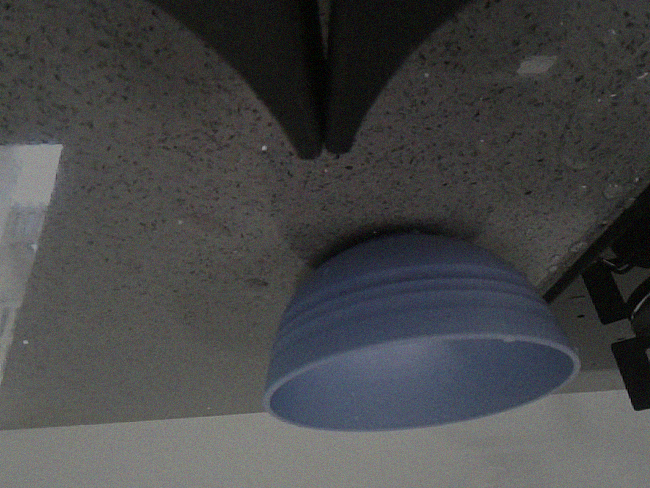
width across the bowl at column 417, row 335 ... 117 mm.
